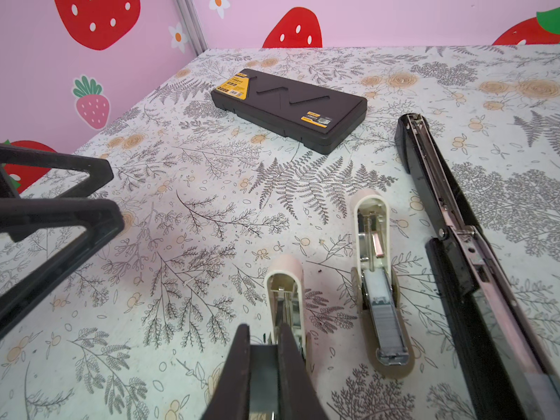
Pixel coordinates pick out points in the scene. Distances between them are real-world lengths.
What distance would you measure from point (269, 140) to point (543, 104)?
313 millimetres

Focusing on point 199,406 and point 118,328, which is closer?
point 199,406

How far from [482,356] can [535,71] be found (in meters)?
0.358

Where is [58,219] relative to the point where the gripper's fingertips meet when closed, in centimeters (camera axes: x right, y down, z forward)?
(-8.6, -4.4, -0.2)

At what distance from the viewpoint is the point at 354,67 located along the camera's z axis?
407mm

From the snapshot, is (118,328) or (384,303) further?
(118,328)

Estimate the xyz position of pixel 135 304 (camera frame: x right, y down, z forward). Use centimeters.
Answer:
(-13.7, 8.3, 21.6)

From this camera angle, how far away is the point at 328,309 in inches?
7.39

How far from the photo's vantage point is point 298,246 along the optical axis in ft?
0.735

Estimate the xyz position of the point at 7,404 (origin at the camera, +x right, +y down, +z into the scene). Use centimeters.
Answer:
(-22.3, 14.9, 18.1)

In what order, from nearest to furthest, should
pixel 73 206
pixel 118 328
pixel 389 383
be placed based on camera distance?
pixel 73 206, pixel 389 383, pixel 118 328

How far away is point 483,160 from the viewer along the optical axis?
24.7 centimetres

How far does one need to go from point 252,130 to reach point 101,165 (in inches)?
8.59

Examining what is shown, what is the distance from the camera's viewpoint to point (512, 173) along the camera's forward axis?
0.765ft

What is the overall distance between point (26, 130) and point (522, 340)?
668 mm

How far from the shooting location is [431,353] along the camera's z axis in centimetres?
16.3

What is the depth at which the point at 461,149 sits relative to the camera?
0.854 feet

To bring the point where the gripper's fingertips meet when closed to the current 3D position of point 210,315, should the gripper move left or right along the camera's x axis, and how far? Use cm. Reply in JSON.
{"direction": "left", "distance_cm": 5.2}

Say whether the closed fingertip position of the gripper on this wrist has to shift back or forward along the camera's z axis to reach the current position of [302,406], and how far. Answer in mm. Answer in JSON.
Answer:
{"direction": "back", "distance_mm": 36}

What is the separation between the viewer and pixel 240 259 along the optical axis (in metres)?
0.226

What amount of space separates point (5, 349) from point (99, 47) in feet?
1.684

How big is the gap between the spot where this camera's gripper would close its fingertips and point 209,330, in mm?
118

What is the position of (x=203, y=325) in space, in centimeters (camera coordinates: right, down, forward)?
(-6.5, 9.0, 19.5)

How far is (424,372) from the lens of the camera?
15.8cm

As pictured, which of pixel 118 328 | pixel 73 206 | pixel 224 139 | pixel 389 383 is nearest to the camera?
pixel 73 206

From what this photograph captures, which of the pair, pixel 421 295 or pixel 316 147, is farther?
pixel 316 147

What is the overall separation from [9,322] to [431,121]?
0.382 m
